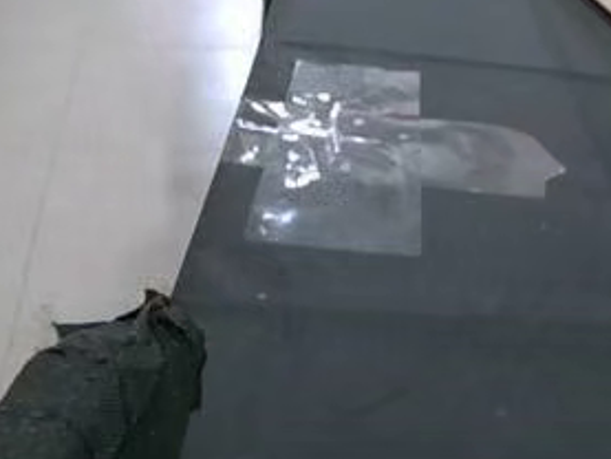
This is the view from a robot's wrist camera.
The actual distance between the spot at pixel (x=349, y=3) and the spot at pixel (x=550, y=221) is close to 8.2 inches.
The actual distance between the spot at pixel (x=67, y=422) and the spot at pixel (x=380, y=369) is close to 6.3 inches.
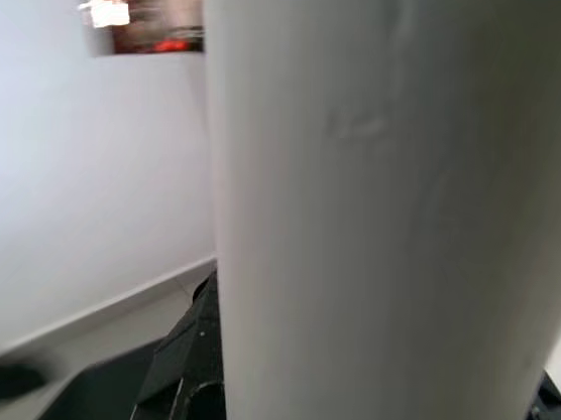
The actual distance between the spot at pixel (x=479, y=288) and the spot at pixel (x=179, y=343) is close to 1.9 inches.
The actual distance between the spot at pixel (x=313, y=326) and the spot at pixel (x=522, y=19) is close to 1.7 inches.
